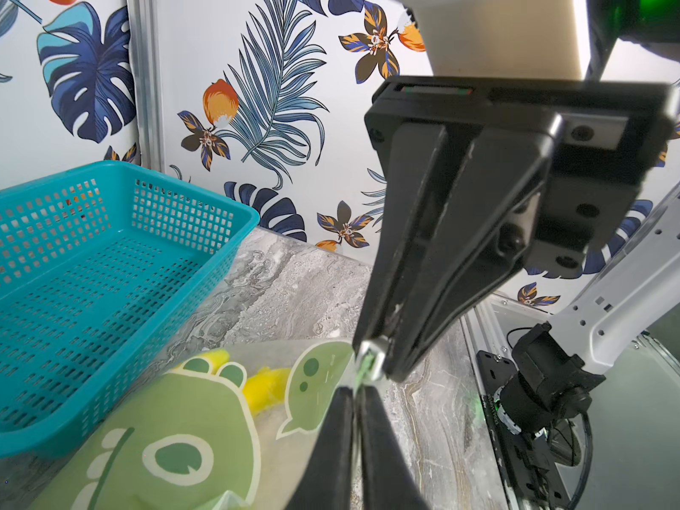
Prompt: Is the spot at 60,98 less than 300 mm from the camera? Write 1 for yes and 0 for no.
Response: 0

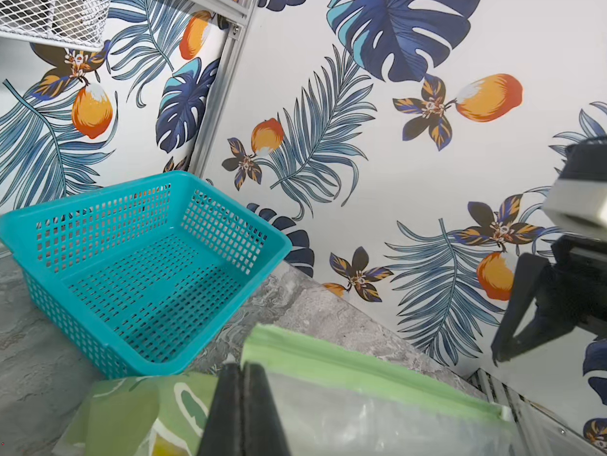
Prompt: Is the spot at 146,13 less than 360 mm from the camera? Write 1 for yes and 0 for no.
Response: 0

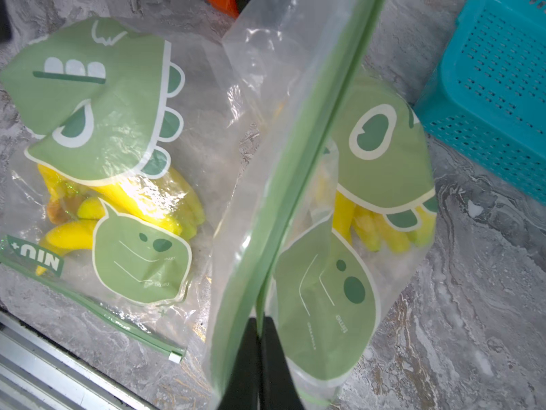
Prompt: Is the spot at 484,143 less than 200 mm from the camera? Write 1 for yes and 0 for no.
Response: 0

